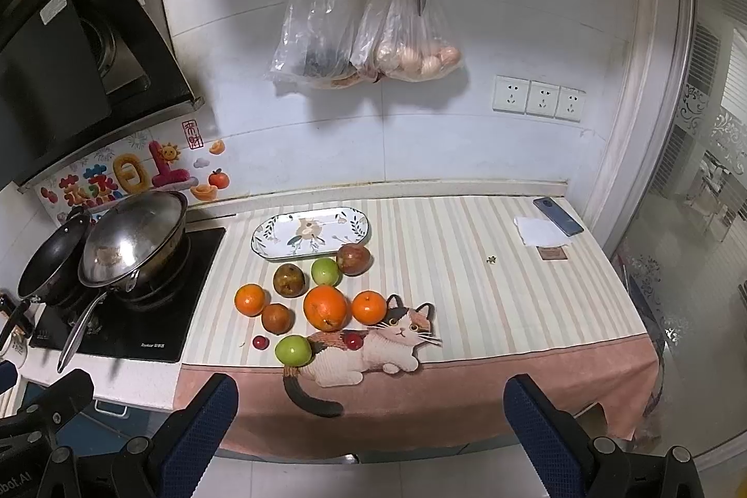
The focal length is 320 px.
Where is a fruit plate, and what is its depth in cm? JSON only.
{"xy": [307, 232], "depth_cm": 76.1}
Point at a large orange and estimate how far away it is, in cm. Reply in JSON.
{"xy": [324, 303], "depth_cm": 54.8}
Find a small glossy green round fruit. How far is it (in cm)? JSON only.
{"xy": [293, 349], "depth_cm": 52.1}
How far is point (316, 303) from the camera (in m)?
0.549
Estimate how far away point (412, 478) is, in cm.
106.5
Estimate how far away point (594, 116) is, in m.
0.628
